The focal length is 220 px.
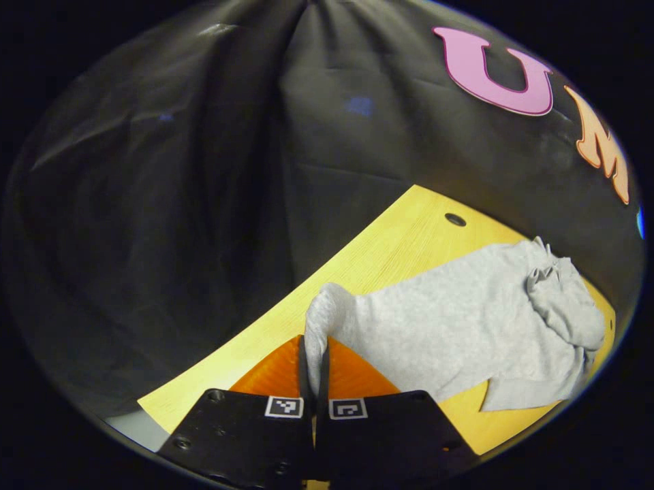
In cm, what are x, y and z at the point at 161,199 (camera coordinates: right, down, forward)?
(-30.0, -9.7, 30.4)

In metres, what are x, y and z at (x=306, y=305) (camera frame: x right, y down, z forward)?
(-0.022, 0.074, 0.223)

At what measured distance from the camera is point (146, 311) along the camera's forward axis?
0.340m

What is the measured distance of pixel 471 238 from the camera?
14.60 inches

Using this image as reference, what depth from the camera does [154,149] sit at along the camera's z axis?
247mm

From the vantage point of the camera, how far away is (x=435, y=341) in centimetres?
18.3

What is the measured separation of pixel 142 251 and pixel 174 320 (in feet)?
0.764

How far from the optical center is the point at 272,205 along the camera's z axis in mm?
628

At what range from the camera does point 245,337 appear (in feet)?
0.607

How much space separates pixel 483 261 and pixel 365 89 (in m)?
0.511

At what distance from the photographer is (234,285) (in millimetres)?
589

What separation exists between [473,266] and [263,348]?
1.030 feet

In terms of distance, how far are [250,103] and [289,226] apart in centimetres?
47.7

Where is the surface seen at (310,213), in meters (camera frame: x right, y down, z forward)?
(-0.054, -0.117, 0.700)

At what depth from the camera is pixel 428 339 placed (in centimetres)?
18.6

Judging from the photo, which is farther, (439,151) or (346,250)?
(439,151)

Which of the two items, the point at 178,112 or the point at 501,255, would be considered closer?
the point at 178,112

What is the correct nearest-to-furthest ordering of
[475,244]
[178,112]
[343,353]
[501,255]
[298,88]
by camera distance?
1. [343,353]
2. [178,112]
3. [501,255]
4. [475,244]
5. [298,88]

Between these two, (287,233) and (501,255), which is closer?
(501,255)

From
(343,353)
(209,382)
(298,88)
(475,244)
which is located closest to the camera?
(343,353)

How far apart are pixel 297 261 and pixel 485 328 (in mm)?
755

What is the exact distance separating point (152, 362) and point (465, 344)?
70.8 cm

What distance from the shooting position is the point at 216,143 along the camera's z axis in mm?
362
